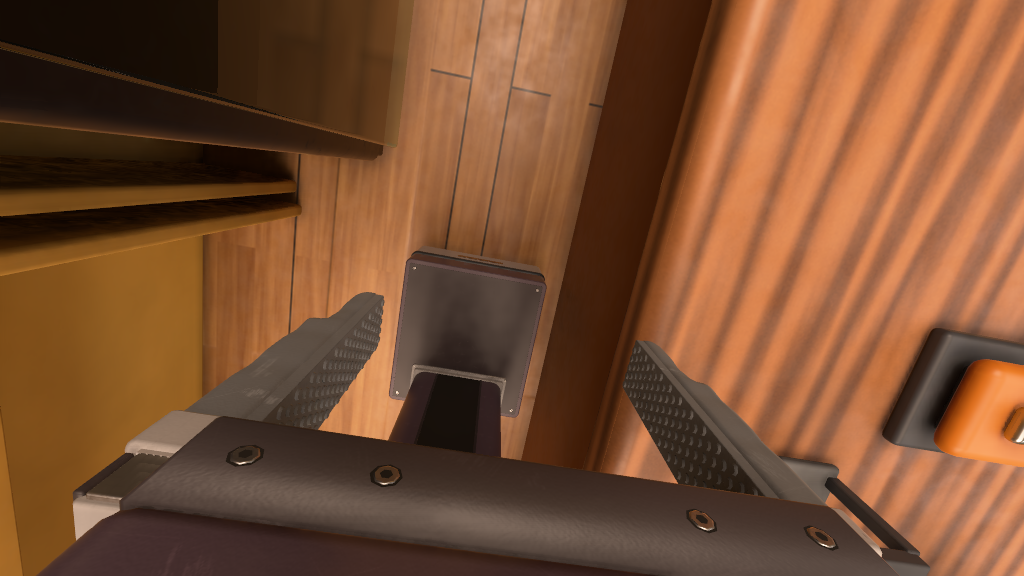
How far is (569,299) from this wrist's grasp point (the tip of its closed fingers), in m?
1.061

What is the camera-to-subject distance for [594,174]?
119.8cm

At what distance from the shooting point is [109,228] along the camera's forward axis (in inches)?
27.16

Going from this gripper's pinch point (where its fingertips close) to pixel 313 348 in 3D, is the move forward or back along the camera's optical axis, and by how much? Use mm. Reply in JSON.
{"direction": "back", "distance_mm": 66}

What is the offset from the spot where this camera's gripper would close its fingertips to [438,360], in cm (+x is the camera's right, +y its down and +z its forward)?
(-21.0, 18.5, 101.7)

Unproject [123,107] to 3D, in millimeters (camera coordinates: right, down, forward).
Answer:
(-372, -173, 398)

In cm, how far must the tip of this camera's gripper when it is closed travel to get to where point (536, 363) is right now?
131.9

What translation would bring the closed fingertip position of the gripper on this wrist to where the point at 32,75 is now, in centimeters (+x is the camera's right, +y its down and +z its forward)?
(-36.5, -18.7, 13.4)

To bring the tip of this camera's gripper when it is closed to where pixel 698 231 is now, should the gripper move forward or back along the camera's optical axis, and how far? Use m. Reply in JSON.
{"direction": "forward", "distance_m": 0.294}

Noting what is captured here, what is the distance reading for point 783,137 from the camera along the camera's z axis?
453 millimetres

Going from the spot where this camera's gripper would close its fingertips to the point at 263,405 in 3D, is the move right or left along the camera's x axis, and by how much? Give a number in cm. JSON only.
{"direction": "left", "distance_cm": 5.3}

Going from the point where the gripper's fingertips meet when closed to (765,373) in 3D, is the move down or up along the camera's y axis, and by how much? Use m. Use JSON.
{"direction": "down", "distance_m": 0.084}

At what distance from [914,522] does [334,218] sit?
146.7cm

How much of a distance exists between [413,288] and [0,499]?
2.546ft

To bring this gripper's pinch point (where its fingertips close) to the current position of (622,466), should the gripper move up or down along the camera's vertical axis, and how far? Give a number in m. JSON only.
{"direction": "down", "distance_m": 0.216}

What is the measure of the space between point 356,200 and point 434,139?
1.026 ft

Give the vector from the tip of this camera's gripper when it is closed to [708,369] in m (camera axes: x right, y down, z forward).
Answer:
(0.250, 0.079, 0.340)

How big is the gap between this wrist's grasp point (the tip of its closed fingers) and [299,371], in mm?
94

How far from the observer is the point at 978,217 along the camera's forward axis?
48.2 centimetres

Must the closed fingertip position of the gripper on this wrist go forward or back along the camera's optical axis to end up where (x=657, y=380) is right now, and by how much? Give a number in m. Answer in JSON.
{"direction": "back", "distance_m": 0.027}
